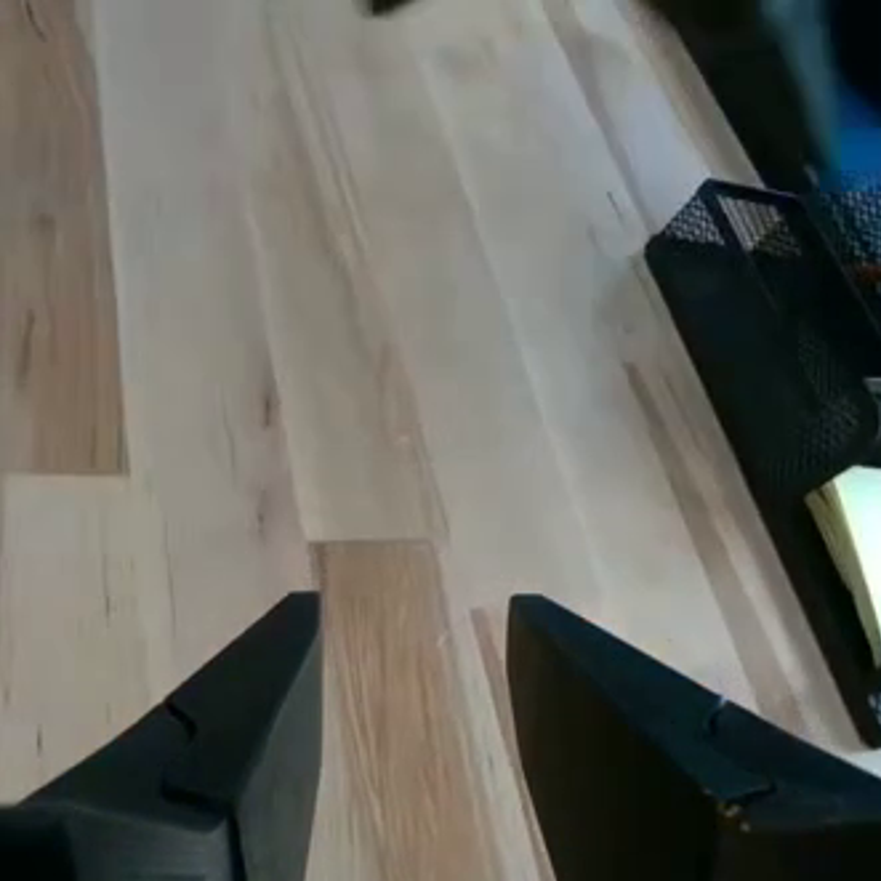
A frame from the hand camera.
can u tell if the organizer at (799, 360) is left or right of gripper I'd say right.
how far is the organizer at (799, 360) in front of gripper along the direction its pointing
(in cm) 18.2 centimetres.
